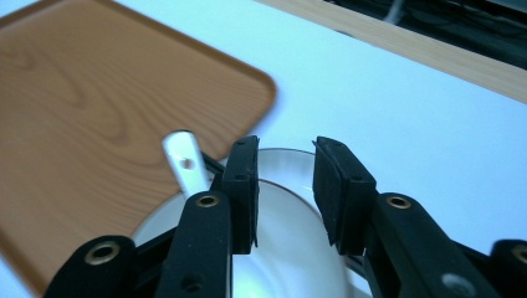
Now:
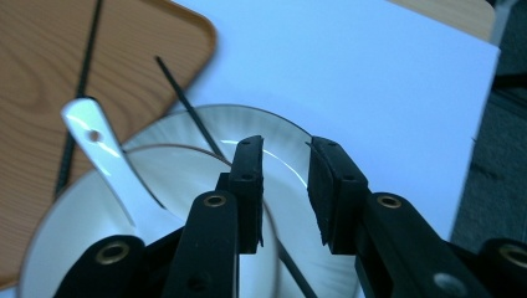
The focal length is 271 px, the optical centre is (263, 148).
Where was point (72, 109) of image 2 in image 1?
[171, 140]
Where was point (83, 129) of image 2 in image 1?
[179, 157]
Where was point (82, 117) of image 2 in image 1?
[179, 146]
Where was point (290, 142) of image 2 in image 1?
hidden
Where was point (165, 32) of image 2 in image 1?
[231, 85]
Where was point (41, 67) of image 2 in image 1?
[126, 107]
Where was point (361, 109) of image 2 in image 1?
[411, 163]
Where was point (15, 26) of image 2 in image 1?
[111, 75]
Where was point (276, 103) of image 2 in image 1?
hidden
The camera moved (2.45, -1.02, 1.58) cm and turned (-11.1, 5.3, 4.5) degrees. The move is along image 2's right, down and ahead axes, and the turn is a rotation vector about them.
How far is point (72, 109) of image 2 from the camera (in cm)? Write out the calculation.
Match in image 1: (171, 140)
Lens distortion: small
Without the rotation = (171, 140) rotated by (11.1, -5.3, -4.5) degrees = (137, 94)
Parallax in x = 137 - 72 = 65 px
Pixels from centre = 137 - 263 = -126 px
Depth = (focal length * move right - pixels from centre * move ahead) / parallax = (271 * 2.45 - (-126) * 1.58) / 65 = (663.95 - (-199.08)) / 65 = 863.03 / 65 = 13.3 cm
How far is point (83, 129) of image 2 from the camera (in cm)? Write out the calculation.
Match in image 1: (179, 157)
Lens distortion: small
Without the rotation = (179, 157) rotated by (11.1, -5.3, -4.5) degrees = (148, 111)
Parallax in x = 148 - 83 = 65 px
Pixels from centre = 148 - 263 = -115 px
Depth = (focal length * move right - pixels from centre * move ahead) / parallax = (271 * 2.45 - (-115) * 1.58) / 65 = (663.95 - (-181.7)) / 65 = 845.65 / 65 = 13.0 cm
